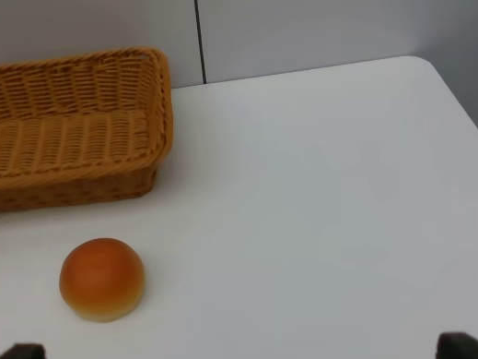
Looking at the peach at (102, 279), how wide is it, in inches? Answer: 2.6 in
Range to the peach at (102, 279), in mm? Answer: 422 mm
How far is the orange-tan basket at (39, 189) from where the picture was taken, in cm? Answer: 50.9 cm
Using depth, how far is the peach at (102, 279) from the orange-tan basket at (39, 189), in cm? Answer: 13.7 cm
